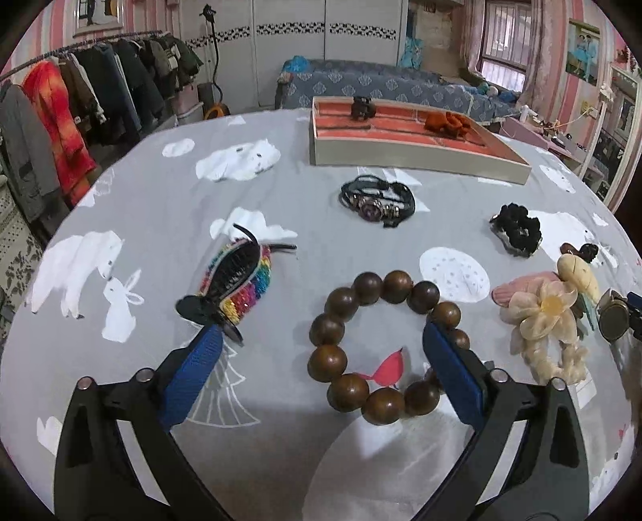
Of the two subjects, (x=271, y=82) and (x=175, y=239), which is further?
(x=271, y=82)

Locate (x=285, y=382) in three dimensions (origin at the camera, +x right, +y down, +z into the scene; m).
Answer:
(-0.019, 0.068, 0.119)

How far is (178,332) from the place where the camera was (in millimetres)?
134

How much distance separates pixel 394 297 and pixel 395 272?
16 mm

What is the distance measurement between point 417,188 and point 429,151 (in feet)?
0.19

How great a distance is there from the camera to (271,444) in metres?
0.10

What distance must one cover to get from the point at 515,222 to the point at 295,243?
8.21 inches

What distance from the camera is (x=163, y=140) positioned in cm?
35.8

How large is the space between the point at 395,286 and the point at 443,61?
398.3 cm

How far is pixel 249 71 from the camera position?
99.77 inches

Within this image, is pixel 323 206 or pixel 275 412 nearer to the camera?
pixel 275 412

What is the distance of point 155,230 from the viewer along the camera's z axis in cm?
19.6

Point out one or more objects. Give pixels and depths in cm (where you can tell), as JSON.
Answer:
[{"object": "orange scrunchie", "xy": [445, 120], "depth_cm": 35.1}, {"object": "cream flower clip", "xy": [541, 316]}, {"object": "brown wooden bead bracelet", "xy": [344, 304]}, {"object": "black scrunchie", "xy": [517, 228], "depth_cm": 18.0}, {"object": "rainbow hair clip", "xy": [237, 280], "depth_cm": 14.1}, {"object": "black cord bracelet", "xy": [377, 198]}]

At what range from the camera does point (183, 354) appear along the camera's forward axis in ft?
0.26

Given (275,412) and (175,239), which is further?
(175,239)

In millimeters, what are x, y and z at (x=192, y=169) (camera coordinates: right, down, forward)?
(-163, -109, 273)

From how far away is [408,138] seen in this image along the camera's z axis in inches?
13.64

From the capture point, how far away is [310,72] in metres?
1.19
